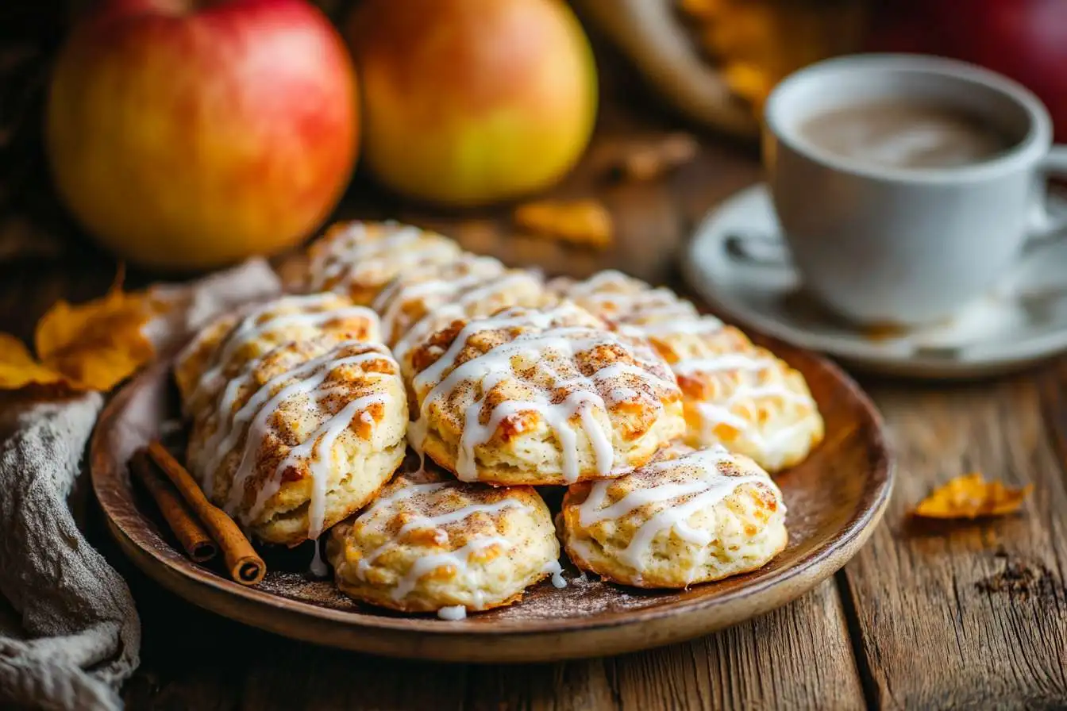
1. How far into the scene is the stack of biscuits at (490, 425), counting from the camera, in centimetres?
47 cm
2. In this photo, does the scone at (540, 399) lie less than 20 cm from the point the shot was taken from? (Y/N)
N
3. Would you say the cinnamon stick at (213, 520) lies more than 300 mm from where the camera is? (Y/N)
Y
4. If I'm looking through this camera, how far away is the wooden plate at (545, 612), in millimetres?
463 mm
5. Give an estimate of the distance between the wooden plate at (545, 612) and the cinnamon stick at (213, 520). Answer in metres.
0.10 m
